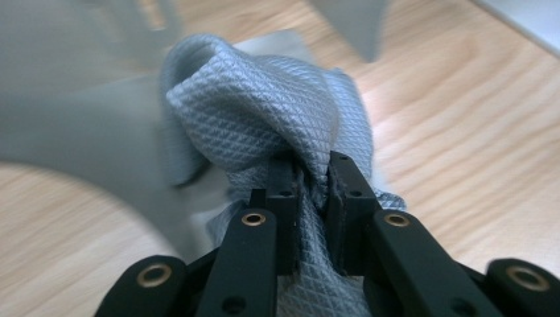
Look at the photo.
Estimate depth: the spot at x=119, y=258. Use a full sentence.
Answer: In this image, the depth of the spot at x=119, y=258 is roughly 119 millimeters.
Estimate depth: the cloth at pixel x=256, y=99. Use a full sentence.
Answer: Looking through the camera, the cloth at pixel x=256, y=99 is about 83 millimeters away.
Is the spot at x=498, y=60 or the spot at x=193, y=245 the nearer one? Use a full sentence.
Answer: Looking at the spot at x=498, y=60 and the spot at x=193, y=245, what sits nearer the lens is the spot at x=193, y=245.
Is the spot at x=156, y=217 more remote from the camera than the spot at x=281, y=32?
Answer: nope
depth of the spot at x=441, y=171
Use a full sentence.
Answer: Seen from the camera, the spot at x=441, y=171 lies at a depth of 130 millimeters.
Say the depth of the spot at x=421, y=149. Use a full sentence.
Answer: Relative to the camera, the spot at x=421, y=149 sits at a depth of 136 millimeters.
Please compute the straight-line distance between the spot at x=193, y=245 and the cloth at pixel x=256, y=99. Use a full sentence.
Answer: A straight line from the spot at x=193, y=245 to the cloth at pixel x=256, y=99 would be 62 millimeters long.
